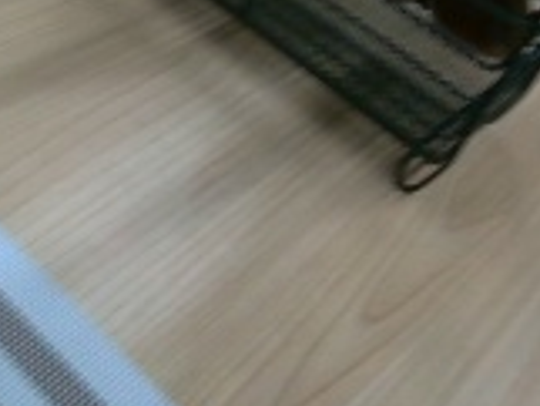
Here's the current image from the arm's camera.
What's the distance to the spot at (x=216, y=343) from the camera position (cm)? About 23.2 cm.
Am I right that the spot at (x=58, y=290) is closer to the camera than the spot at (x=266, y=213), or not? (Y/N) Y.
Between the spot at (x=58, y=290) and the spot at (x=216, y=343), what's the distance (cm)? About 5.3 cm.
